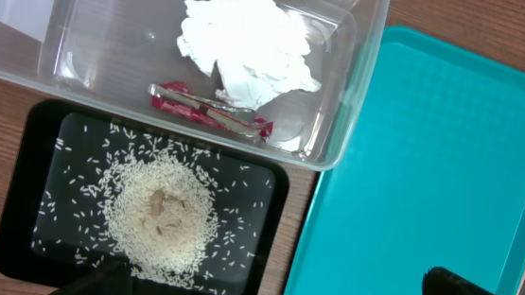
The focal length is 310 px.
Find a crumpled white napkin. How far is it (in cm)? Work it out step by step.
Position in the image: (244, 47)
Opposite edges: (183, 54), (306, 54)
Size in the image = 306 - 183 = 123 px
True size ≈ 13.1 cm
Depth = focal length × true size / size in the image = 310 × 13.1 / 123 = 33.0 cm
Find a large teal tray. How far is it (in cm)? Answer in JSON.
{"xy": [429, 189], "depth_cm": 39.3}
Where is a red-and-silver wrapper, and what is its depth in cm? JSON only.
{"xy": [208, 110], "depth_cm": 30.1}
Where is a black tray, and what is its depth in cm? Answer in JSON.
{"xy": [22, 150], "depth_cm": 32.2}
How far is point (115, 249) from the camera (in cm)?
35.3
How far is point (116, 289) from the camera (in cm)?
8.7
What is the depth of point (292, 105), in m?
0.360
